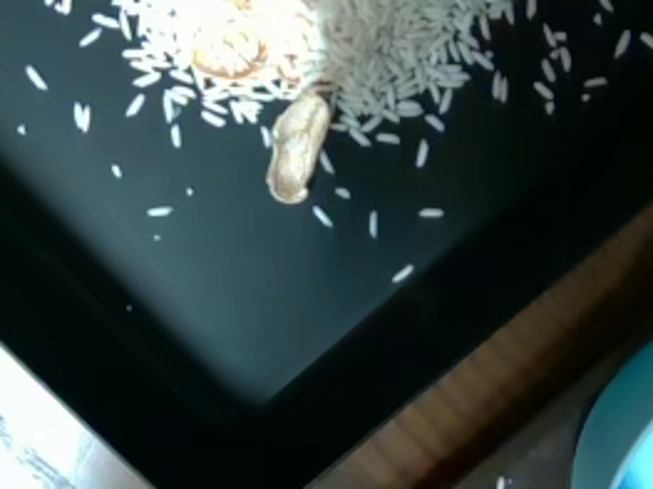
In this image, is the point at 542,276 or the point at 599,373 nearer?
the point at 542,276

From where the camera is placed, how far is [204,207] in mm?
214

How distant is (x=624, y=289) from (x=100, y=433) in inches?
5.81

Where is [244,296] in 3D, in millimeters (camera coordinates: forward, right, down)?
(220, -23, 14)

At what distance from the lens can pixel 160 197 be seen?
0.696 ft

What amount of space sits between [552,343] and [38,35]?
16.2 centimetres

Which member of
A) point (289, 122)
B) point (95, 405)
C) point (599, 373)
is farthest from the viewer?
point (599, 373)

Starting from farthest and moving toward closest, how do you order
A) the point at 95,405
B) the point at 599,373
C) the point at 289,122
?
1. the point at 599,373
2. the point at 289,122
3. the point at 95,405

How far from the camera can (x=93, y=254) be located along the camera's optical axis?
214mm

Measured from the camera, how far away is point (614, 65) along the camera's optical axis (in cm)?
21.6

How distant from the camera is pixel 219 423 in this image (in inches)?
8.83

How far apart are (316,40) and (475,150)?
1.98 inches

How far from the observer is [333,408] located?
0.209 meters

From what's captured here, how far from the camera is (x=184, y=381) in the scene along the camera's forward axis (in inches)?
8.80

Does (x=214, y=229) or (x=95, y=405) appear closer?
(x=95, y=405)

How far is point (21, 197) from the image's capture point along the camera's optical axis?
209 mm

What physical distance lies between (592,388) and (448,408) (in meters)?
0.041

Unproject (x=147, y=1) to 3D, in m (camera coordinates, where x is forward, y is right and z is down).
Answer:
(0.202, -0.045, -0.060)

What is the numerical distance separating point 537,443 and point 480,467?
0.018m

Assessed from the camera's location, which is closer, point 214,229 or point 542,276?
point 542,276

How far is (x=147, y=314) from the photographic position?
8.61 inches

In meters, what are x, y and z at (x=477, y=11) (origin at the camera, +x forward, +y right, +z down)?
(0.209, 0.037, -0.058)

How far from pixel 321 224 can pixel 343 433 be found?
5.6 cm
